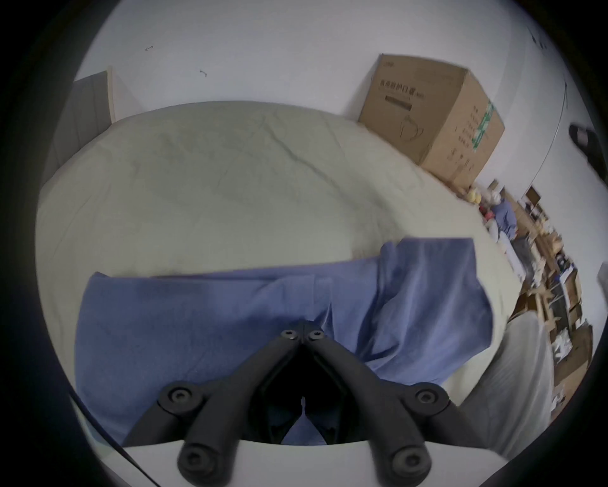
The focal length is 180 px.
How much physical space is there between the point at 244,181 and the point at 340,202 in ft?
0.464

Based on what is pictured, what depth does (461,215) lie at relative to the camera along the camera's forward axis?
0.416 meters

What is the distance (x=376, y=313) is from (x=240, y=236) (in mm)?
149

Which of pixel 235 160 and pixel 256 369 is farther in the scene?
pixel 235 160

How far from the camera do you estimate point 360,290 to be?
0.489 feet

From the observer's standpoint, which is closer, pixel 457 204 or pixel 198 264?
pixel 198 264

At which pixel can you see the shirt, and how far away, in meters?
[197,314], 0.113 meters

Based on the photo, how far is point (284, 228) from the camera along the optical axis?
0.651ft

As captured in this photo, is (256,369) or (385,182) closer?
(256,369)

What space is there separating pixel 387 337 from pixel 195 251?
18.7 centimetres

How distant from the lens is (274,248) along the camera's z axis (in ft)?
0.583

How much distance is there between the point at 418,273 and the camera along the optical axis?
0.143m

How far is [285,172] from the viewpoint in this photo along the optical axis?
10.72 inches

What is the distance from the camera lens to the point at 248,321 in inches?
4.79

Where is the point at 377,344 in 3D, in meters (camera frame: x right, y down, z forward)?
(0.058, 0.079, 0.120)

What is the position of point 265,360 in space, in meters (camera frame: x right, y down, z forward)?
(-0.017, 0.051, 0.068)

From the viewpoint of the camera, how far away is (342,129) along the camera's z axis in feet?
1.950

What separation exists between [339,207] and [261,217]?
111 millimetres
